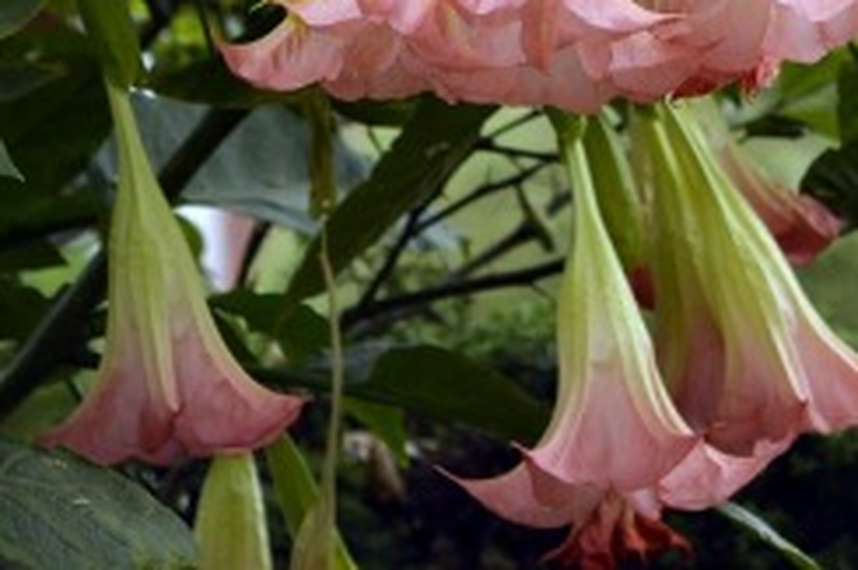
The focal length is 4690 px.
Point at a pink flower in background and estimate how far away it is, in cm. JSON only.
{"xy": [162, 340], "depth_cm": 246.7}
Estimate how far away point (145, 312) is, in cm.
247.4
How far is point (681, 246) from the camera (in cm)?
249.9
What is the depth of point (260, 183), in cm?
303.9
